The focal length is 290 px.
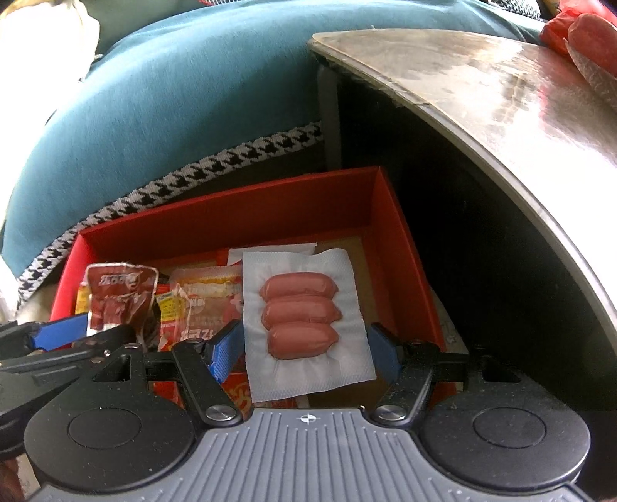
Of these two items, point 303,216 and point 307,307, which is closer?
point 307,307

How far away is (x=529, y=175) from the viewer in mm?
88

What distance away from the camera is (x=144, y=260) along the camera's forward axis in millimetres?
251

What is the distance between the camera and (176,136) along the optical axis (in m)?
0.204

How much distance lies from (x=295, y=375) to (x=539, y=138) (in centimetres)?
17.5

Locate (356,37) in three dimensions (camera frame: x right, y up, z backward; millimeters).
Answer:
(38, 181, -178)

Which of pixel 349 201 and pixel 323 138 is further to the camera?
pixel 323 138

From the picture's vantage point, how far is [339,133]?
0.266m

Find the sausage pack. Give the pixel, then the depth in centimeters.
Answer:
(305, 321), 13.7 centimeters

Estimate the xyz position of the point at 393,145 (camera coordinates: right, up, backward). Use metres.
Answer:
(0.060, 0.082, -0.186)

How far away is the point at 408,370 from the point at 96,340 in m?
0.168

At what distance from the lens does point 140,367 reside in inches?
2.76

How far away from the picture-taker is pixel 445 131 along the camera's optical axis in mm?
109

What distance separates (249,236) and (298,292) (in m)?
0.113

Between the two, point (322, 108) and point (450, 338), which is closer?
point (450, 338)

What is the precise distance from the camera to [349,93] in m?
0.210

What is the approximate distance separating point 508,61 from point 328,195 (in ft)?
0.726

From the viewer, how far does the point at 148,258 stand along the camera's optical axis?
9.86 inches
